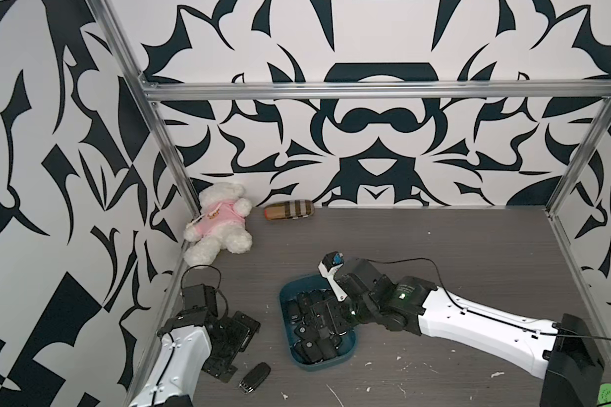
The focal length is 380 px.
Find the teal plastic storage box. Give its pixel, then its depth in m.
(292, 286), 0.967 m
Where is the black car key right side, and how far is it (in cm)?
(340, 325), 69.7 cm
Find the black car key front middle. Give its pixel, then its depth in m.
(294, 311), 0.962 m
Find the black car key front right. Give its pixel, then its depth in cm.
(328, 346), 90.1 cm
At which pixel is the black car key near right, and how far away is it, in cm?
(308, 336), 92.6 cm
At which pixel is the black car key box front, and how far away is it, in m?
(305, 351), 0.891 m
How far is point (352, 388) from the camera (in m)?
0.87
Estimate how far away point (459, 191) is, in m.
1.22
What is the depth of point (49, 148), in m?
0.68
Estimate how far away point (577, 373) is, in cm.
45.3
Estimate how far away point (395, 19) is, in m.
0.83
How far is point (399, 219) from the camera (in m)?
1.24
